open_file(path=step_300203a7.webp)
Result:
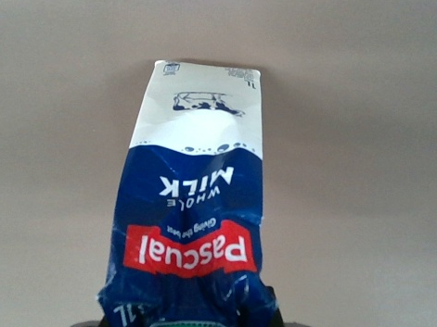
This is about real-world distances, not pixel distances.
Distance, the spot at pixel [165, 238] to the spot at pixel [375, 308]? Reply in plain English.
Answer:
As the crow flies, the spot at pixel [165, 238] to the spot at pixel [375, 308] is 0.356 metres.
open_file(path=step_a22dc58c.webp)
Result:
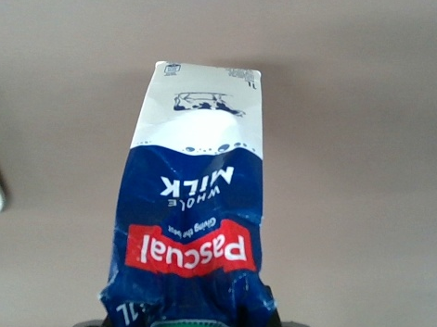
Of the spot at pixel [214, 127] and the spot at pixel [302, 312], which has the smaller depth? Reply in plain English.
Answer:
Looking at the spot at pixel [214, 127] and the spot at pixel [302, 312], what sits nearer the lens is the spot at pixel [214, 127].
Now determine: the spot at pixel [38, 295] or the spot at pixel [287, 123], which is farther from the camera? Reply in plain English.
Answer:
Out of the spot at pixel [38, 295] and the spot at pixel [287, 123], the one further from the camera is the spot at pixel [38, 295].
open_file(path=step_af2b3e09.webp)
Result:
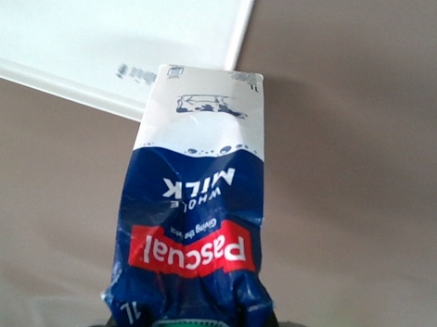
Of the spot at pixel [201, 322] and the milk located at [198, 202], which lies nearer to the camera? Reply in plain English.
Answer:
In this photo, of the spot at pixel [201, 322] and the milk located at [198, 202], the one closer to the camera is the spot at pixel [201, 322].
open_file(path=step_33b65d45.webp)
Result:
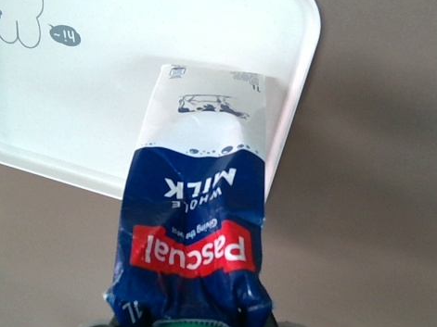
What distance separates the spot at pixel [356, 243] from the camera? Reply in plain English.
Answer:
The picture puts the spot at pixel [356, 243] at a depth of 0.340 metres.
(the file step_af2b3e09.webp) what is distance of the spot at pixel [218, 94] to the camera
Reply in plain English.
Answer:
The camera's distance to the spot at pixel [218, 94] comes out to 0.216 metres.
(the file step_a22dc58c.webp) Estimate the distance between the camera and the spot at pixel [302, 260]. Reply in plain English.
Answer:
The estimated depth of the spot at pixel [302, 260] from the camera is 0.460 metres.
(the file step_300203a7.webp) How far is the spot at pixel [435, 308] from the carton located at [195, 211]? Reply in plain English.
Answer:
Between the spot at pixel [435, 308] and the carton located at [195, 211], the distance is 0.385 metres.
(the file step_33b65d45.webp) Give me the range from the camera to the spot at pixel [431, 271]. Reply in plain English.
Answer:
Looking through the camera, the spot at pixel [431, 271] is about 0.336 metres away.
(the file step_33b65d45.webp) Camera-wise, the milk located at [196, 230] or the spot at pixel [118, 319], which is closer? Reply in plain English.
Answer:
In the depth comparison of the milk located at [196, 230] and the spot at pixel [118, 319], the closer one is the spot at pixel [118, 319].
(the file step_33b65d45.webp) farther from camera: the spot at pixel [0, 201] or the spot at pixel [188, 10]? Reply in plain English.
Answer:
Of the spot at pixel [0, 201] and the spot at pixel [188, 10], the one sitting further away is the spot at pixel [0, 201].
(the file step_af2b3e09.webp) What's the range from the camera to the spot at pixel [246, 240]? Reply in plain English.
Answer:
From where the picture was taken, the spot at pixel [246, 240] is about 0.132 metres away.
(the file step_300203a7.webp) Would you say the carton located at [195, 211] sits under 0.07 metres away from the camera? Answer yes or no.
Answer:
No.
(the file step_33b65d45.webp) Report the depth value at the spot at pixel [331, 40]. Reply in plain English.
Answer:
The spot at pixel [331, 40] sits 0.270 metres from the camera.
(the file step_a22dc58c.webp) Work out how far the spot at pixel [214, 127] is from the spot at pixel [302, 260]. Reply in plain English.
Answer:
The 3D distance between the spot at pixel [214, 127] and the spot at pixel [302, 260] comes to 0.330 metres.
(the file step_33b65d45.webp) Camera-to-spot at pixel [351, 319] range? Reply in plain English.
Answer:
The spot at pixel [351, 319] has a depth from the camera of 0.382 metres.
